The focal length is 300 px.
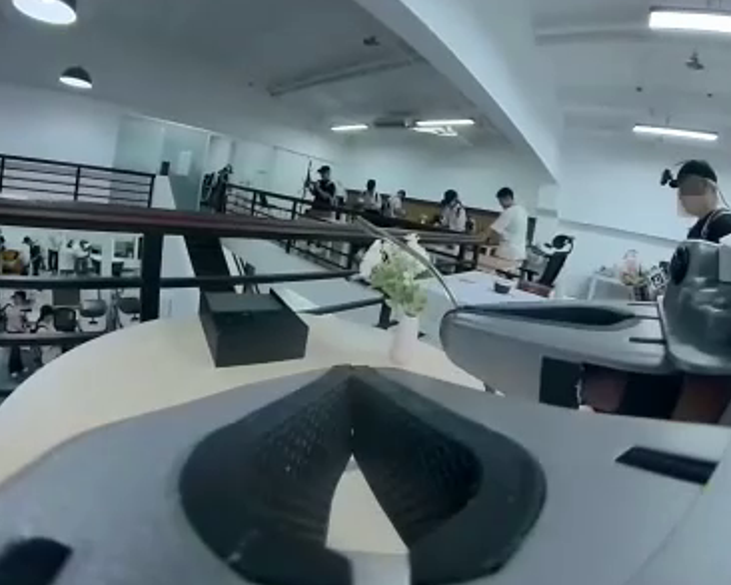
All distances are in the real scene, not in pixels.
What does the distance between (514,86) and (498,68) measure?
18.82 inches

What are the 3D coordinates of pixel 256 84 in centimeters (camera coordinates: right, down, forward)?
(-222.9, -415.0, 492.8)

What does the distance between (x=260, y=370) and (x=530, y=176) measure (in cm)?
604.9

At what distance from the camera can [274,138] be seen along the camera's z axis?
5.651 metres

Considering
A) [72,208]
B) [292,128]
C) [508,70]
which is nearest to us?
[72,208]

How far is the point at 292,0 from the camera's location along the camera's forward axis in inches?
93.44

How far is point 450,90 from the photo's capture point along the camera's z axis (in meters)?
4.220

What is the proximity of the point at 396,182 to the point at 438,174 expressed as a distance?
0.910 meters

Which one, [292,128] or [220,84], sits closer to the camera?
[220,84]

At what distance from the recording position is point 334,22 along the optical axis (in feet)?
9.159

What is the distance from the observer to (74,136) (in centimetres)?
326.3

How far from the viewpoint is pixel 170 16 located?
8.384ft

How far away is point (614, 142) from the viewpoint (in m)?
4.226

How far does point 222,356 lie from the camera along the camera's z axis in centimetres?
56.4

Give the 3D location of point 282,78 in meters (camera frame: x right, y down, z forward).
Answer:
(-1.580, -4.016, 4.655)

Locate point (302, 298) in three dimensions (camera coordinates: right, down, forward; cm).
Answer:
(-83.5, 9.4, 401.8)

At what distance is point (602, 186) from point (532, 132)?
9.407 ft

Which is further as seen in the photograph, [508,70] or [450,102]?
[450,102]

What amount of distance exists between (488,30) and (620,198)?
14.883 feet

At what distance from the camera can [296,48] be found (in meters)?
3.534

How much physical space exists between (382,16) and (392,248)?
1.368m

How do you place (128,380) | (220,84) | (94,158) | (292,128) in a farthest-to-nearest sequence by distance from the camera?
(292,128) > (220,84) > (94,158) > (128,380)

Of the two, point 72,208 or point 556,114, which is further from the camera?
point 556,114
